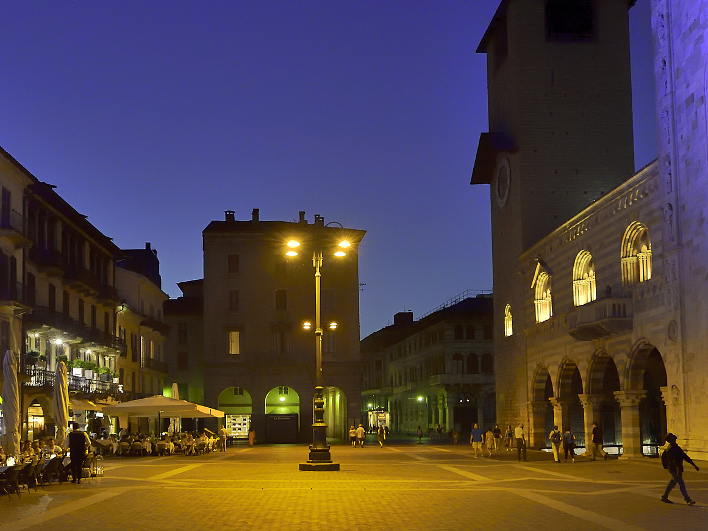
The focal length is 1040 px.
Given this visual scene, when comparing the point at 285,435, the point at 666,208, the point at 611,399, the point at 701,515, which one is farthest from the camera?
the point at 285,435

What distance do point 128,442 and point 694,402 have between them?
23.1m

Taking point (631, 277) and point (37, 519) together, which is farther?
point (631, 277)

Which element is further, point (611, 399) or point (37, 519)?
point (611, 399)

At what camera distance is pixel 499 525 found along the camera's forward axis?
47.3ft

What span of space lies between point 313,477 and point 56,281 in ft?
79.1

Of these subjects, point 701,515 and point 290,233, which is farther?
point 290,233

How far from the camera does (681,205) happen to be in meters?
32.3

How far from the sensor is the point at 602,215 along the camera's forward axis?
3894 centimetres

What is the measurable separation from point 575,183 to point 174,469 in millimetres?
26749

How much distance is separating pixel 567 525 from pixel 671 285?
19.9m

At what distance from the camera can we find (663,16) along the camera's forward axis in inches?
1353

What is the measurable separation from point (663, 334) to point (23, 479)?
2064 centimetres

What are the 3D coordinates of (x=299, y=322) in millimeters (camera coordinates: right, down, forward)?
(-3437, 3547, 65273)

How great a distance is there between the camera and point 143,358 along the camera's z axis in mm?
64583

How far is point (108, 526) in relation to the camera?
14604 mm

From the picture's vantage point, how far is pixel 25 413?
42.9 meters

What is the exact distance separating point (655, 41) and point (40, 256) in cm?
2539

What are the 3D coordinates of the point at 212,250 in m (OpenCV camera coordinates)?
(-8.97, -0.93, 66.07)

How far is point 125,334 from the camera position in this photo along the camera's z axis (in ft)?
196

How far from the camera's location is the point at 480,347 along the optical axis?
78695 mm

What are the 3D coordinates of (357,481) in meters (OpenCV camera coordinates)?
(0.07, 4.98, 24.10)

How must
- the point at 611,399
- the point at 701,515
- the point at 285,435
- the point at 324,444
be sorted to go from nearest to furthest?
the point at 701,515
the point at 324,444
the point at 611,399
the point at 285,435
